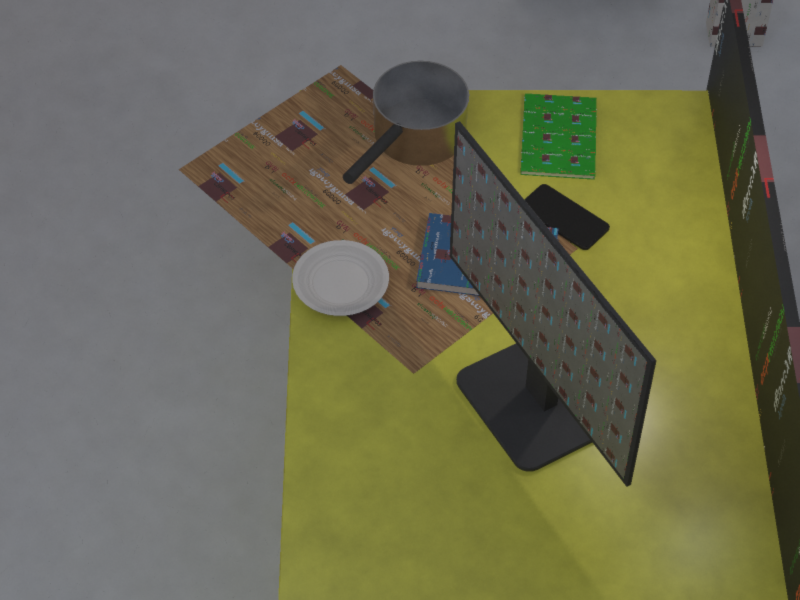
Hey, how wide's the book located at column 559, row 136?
0.13 m
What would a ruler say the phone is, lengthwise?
0.15 m
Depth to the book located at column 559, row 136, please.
3.16 m
